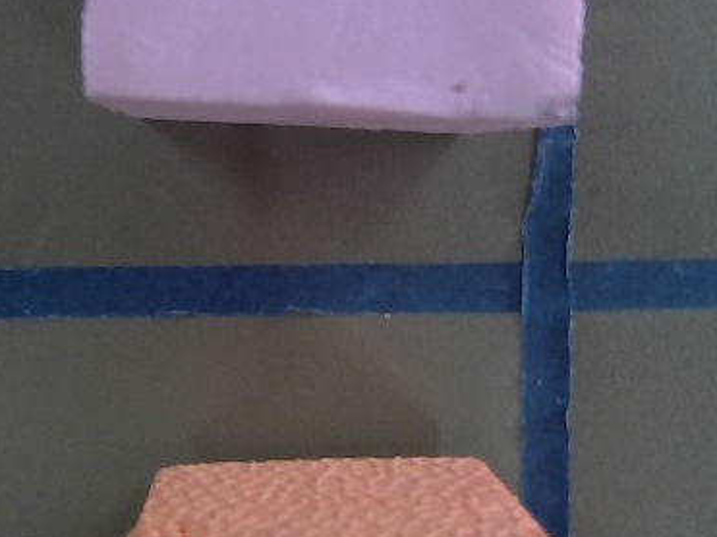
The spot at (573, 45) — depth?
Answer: approximately 11 cm
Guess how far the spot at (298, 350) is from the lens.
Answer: approximately 17 cm
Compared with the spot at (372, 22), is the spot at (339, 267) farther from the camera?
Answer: yes
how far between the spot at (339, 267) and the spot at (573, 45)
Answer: approximately 7 cm
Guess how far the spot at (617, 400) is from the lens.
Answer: approximately 18 cm
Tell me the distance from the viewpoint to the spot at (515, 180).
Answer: approximately 17 cm
